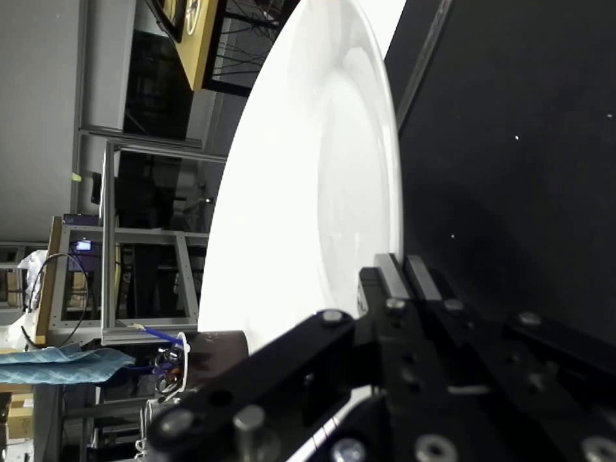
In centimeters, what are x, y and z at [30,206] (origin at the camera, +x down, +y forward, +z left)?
(-22.1, 399.6, 246.6)

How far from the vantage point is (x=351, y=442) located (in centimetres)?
7.8

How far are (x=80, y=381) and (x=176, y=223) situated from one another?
2576 millimetres

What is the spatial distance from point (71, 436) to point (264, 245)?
4.26 m

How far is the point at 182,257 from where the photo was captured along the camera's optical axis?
108.52 inches

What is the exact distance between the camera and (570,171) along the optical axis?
0.798ft

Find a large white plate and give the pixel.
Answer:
(351,166)

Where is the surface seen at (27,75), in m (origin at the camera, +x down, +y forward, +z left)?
(-1.230, 3.551, 2.224)

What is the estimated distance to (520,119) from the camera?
0.27 m

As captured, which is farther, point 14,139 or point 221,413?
point 14,139

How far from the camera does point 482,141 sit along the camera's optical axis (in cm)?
29.9

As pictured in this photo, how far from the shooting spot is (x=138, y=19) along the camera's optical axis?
12.170 feet

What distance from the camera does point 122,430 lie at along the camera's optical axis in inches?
168.83

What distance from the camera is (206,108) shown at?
4.16 meters

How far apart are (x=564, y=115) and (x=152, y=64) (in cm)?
418.8

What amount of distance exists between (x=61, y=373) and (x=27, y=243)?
10.503 ft

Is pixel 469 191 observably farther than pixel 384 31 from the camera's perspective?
No

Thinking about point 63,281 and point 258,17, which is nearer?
point 63,281
